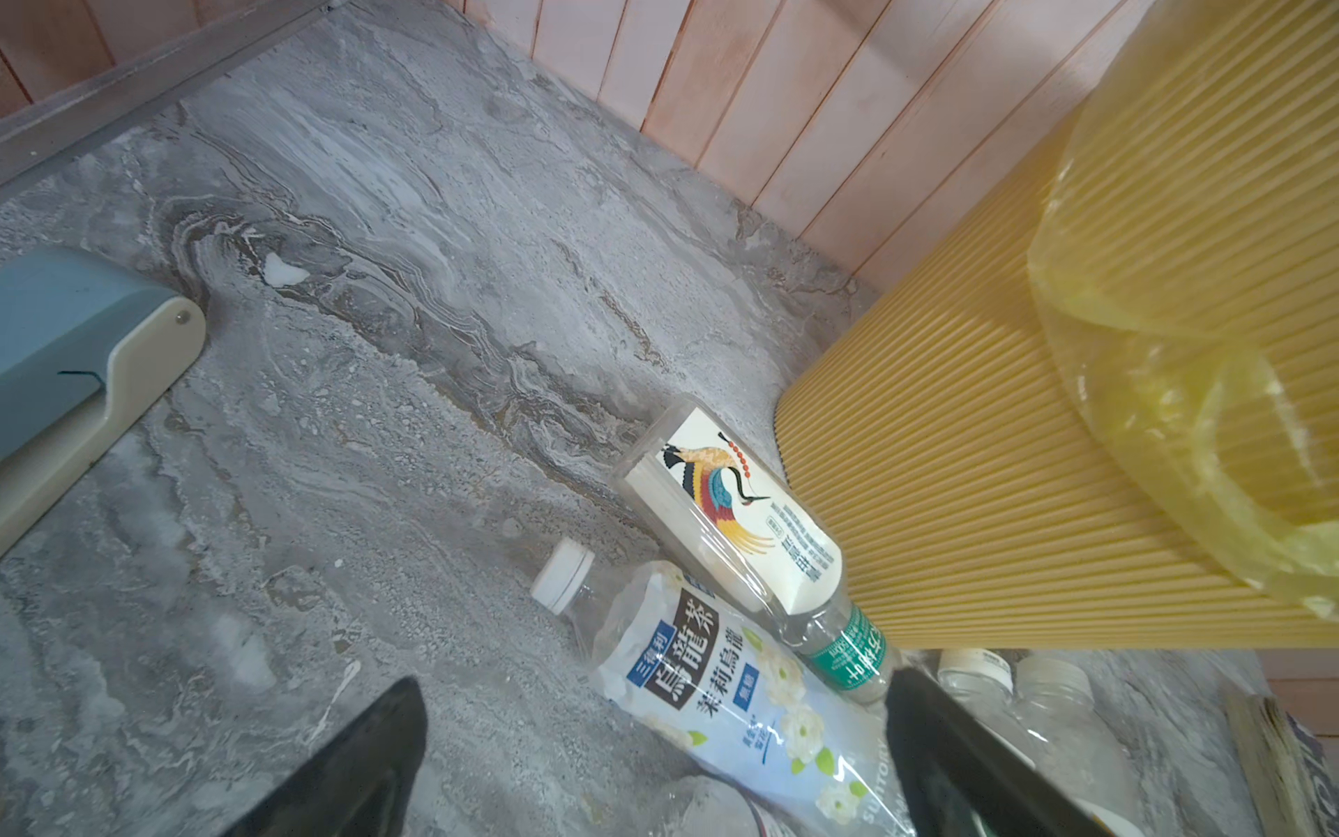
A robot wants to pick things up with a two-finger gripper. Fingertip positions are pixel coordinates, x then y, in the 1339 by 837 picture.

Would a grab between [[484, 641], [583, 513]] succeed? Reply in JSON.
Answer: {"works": true}

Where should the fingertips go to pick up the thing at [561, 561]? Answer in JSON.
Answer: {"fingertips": [[522, 654], [581, 526]]}

